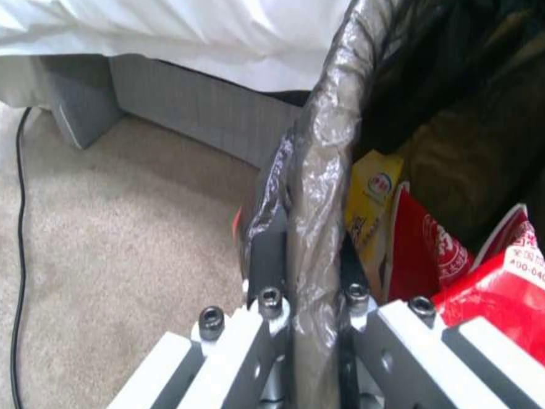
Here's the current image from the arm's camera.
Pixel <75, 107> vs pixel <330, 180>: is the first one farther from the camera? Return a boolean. True
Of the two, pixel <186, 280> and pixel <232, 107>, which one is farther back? Pixel <232, 107>.
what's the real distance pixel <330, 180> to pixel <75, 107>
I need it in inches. About 28.2 in.
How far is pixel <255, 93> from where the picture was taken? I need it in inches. About 23.6 in.
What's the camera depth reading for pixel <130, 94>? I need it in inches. About 28.3 in.
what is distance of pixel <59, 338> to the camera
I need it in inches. About 17.9 in.
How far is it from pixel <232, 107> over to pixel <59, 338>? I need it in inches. About 17.1 in.
